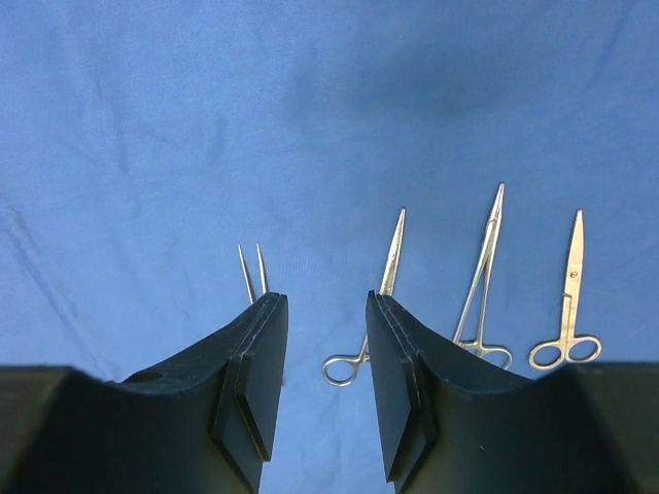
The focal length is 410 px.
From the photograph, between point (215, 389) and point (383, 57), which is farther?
point (383, 57)

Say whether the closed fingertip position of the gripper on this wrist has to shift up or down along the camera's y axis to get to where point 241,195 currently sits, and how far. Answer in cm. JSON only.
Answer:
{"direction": "up", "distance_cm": 4.9}

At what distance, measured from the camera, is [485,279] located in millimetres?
270

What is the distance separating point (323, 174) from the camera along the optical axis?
233 millimetres

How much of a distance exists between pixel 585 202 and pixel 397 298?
0.423ft

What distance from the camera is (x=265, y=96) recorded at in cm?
21.1

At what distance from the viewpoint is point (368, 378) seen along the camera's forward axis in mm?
318

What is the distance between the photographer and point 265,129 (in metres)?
0.220

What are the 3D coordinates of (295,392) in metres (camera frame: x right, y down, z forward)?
(-0.026, 0.119, 0.327)

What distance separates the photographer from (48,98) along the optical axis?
0.689ft

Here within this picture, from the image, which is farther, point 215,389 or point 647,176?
point 647,176

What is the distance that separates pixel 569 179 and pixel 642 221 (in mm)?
59

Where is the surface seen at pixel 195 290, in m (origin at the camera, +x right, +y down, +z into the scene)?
(-0.090, 0.031, 0.276)

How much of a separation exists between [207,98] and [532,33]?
16.5 centimetres

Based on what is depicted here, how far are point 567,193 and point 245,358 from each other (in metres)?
0.228

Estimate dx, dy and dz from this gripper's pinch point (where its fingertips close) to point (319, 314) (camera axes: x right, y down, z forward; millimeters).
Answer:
(-2, 30, 137)

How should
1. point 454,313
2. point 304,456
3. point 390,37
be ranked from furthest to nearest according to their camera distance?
point 304,456
point 454,313
point 390,37

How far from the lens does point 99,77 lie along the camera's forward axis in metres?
0.205

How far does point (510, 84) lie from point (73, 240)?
0.890 feet

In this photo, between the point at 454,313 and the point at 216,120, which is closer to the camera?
the point at 216,120

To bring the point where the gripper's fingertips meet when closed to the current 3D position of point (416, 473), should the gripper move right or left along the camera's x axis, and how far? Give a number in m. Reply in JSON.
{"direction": "right", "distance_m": 0.020}

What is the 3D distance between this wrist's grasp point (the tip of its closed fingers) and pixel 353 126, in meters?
0.110

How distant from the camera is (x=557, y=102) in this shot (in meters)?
0.211

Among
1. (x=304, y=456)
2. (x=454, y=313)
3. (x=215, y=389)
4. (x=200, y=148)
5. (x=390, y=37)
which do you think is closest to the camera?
(x=215, y=389)

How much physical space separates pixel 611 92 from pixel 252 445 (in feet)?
0.780

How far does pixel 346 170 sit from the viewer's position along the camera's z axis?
0.232 m

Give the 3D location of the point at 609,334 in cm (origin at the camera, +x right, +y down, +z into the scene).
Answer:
(20.6, 6.6, 29.4)
